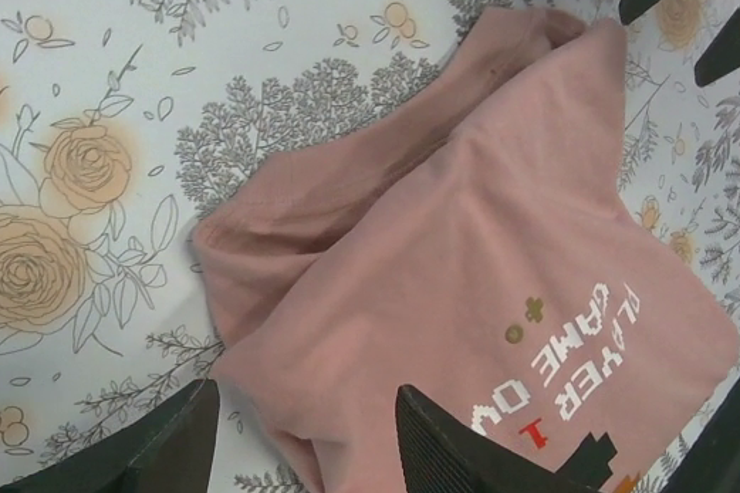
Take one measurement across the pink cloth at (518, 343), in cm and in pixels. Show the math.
Real size ≈ 18.9 cm
Edge pixels: (367, 130), (618, 484)
Size in the image = sqrt((618 - 367)^2 + (484 - 130)^2) = 434 px
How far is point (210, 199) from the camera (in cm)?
20.4
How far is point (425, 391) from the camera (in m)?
0.22
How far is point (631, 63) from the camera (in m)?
0.30
